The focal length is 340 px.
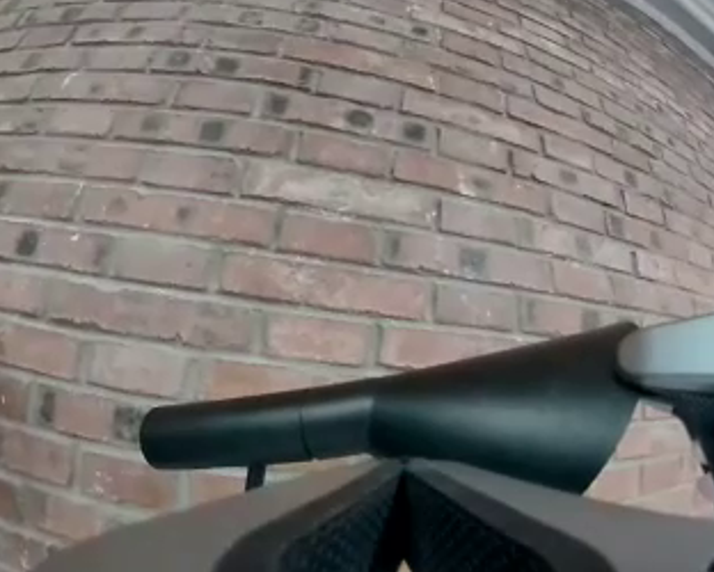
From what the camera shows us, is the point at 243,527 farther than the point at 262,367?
No

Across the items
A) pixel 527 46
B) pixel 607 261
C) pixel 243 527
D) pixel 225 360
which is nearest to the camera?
pixel 243 527

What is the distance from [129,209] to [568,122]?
0.696 m

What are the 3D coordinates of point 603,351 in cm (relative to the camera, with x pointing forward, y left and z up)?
(13.3, -11.2, -3.0)

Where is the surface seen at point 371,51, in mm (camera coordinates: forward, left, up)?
(484, -16, 368)

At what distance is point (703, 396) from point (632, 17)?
4.728 ft

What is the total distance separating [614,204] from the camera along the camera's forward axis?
49.7 cm

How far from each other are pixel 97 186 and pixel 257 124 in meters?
0.209

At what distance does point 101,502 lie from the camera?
0.281m

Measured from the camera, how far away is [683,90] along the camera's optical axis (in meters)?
0.718

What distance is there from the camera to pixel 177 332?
0.340 meters

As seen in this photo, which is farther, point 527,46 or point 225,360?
point 527,46

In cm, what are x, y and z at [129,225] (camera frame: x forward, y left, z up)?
(35.9, 25.8, 6.9)

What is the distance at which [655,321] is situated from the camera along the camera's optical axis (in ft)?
1.481

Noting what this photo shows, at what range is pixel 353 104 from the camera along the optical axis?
1.478ft

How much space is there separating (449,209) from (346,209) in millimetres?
135

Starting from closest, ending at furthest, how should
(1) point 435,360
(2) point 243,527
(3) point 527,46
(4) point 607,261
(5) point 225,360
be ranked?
(2) point 243,527 < (5) point 225,360 < (1) point 435,360 < (4) point 607,261 < (3) point 527,46

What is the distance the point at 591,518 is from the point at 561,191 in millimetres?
540

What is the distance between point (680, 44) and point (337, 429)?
1795 mm

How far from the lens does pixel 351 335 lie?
0.370 meters

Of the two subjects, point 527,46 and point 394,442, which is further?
point 527,46

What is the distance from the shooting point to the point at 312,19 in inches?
19.08

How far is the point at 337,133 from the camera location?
17.12 inches
